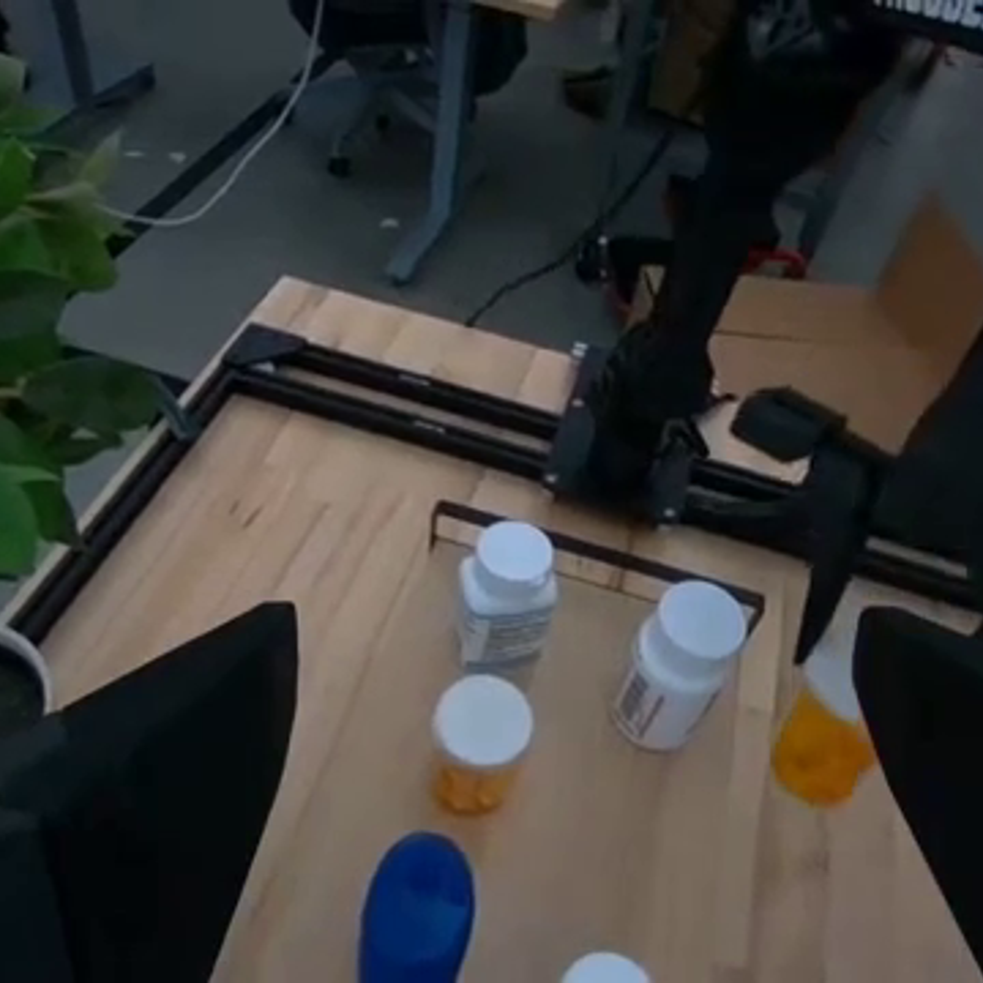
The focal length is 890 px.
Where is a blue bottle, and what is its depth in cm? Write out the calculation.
Pixel: (419, 910)
Edges: (364, 906), (473, 906)
Size in pixels = 473 − 364 = 109 px
Real size ≈ 4.0 cm
Distance = focal length × real size ÷ size in pixels = 890 × 4.0 ÷ 109 = 32.7 cm
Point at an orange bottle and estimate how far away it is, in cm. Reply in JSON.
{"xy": [476, 744], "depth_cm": 39.4}
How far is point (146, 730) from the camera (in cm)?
7.1
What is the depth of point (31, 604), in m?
0.64
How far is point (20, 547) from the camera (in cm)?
23.5
